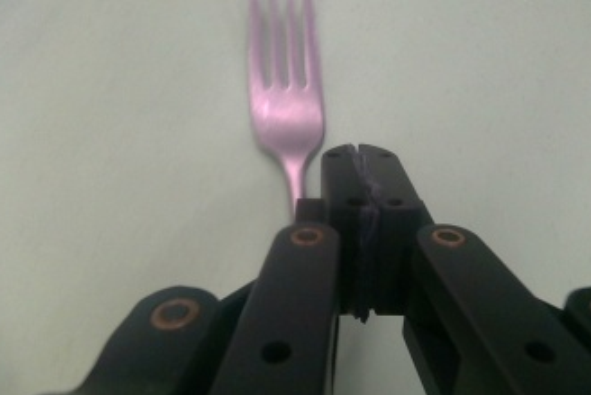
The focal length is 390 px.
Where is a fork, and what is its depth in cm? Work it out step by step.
Position in the image: (285, 100)
Endpoints: (249, 104), (323, 99)
Apparent size = √((323 - 249)² + (104 - 99)²) = 74 px
True size ≈ 2.4 cm
Depth = focal length · true size / apparent size = 390 · 2.4 / 74 = 12.6 cm
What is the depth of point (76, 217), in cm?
11.5
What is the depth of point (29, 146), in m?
0.116
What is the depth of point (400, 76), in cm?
13.5
